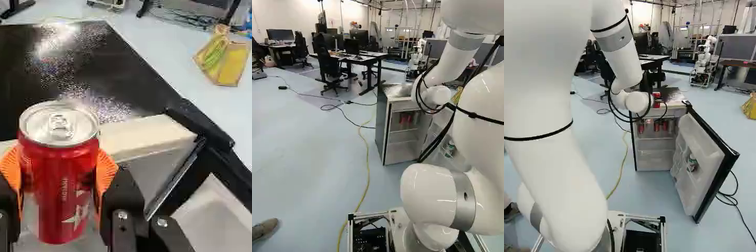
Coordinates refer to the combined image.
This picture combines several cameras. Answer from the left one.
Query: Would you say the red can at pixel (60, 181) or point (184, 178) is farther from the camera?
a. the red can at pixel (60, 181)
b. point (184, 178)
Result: b
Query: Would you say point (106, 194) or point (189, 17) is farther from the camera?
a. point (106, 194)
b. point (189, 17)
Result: b
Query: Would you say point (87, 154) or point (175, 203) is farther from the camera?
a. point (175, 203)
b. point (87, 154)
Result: a
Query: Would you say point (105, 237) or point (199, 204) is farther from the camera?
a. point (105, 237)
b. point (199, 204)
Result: b
